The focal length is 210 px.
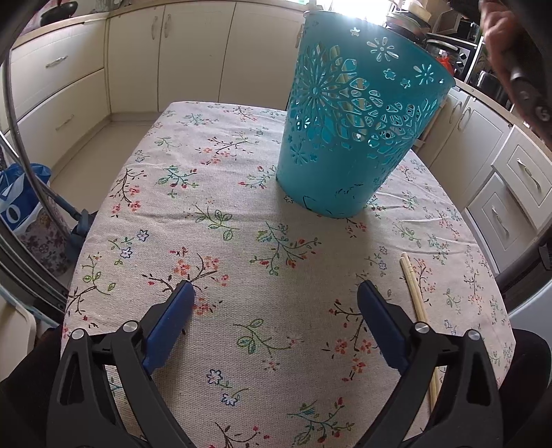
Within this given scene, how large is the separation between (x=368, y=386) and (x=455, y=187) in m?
1.034

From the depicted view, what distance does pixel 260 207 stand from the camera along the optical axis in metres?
0.179

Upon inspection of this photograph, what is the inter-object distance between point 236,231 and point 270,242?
0.027 metres

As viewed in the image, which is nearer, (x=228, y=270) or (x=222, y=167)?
(x=228, y=270)

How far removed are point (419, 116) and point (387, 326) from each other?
0.132 m

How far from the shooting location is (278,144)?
25.7cm

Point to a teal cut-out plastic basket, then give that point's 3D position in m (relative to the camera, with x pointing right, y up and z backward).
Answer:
(358, 116), at (0.053, 0.068, -0.115)

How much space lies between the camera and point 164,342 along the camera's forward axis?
72 millimetres

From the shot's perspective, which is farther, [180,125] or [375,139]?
[180,125]

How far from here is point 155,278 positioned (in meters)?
0.116

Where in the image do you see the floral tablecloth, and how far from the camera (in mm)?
[220,220], 160 mm

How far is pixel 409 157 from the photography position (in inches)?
14.00

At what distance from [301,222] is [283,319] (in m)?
0.086

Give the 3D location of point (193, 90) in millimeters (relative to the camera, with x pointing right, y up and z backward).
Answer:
(-441, 728, -931)

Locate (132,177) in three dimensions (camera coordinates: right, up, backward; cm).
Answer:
(-13.2, 4.4, -16.3)

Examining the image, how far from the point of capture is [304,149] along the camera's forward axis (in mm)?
157

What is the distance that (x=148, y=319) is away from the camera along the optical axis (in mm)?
74

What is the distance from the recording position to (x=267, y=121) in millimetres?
294

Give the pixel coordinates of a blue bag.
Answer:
(17, 203)

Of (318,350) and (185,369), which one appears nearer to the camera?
(185,369)
